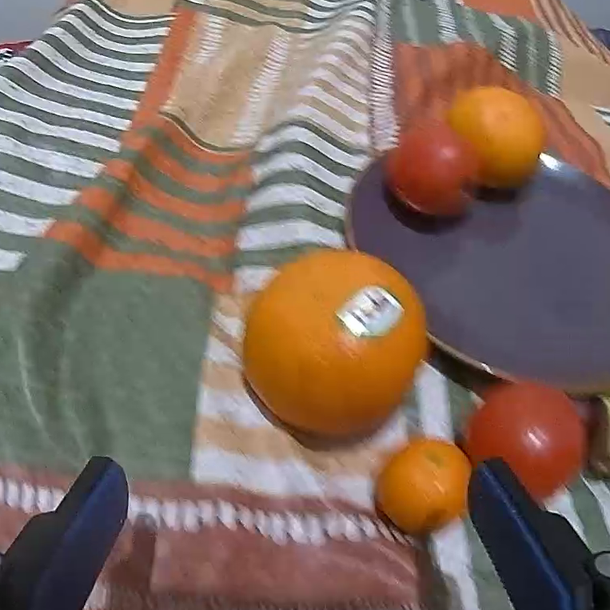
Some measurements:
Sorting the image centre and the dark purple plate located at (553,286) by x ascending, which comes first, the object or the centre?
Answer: the centre
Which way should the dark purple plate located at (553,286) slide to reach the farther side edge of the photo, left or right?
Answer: left
